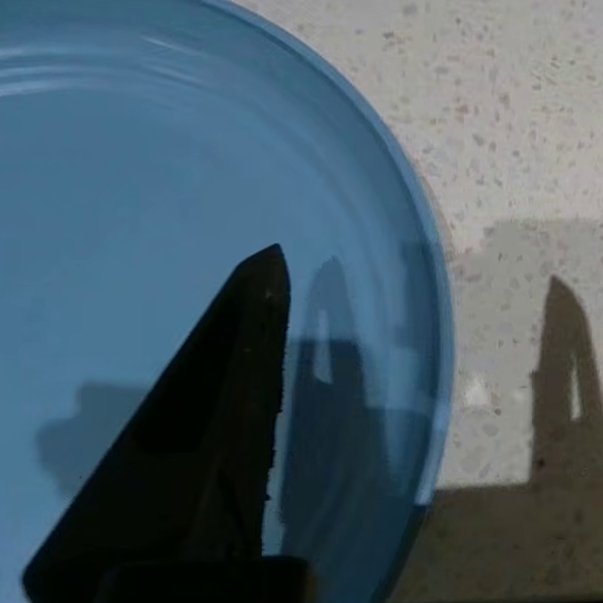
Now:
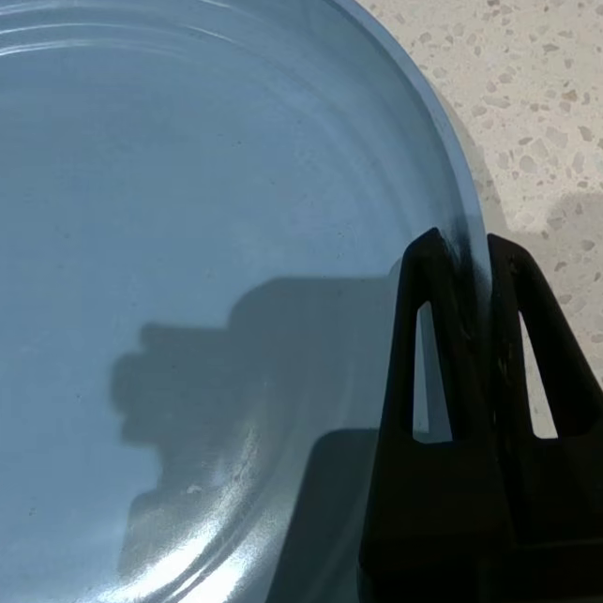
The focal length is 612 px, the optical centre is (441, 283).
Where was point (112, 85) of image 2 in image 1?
[45, 130]
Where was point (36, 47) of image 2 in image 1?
out of view
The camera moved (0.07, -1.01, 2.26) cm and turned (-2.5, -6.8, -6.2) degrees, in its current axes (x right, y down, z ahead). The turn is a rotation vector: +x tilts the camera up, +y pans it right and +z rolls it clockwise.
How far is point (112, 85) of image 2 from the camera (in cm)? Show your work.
In image 1: (45, 130)
Lens distortion: small
With the camera's turn undone = (45, 130) rotated by (2.5, 6.8, 6.2) degrees = (155, 76)
Disparity in x = 155 − 112 = 43 px
Pixels from centre = 155 − 441 = -286 px
Depth = (focal length × move right − pixels from centre × move ahead) ÷ disparity = (612 × 0.07 − (-286) × 2.26) ÷ 43 = (42.84 − (-646.36)) ÷ 43 = 689.2 ÷ 43 = 16.0 cm
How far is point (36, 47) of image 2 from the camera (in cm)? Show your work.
In image 1: out of view, so can't triangulate
Depth ≈ 16.3 cm
